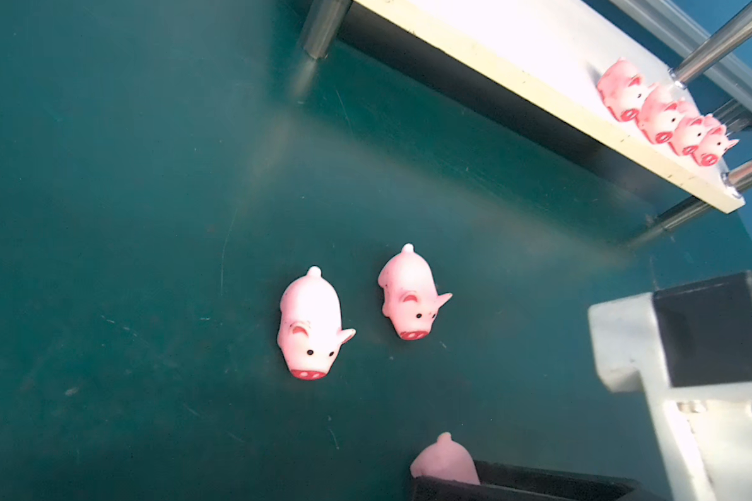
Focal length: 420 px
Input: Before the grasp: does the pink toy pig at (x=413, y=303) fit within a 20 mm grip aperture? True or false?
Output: false
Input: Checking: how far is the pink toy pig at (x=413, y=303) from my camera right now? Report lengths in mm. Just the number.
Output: 236
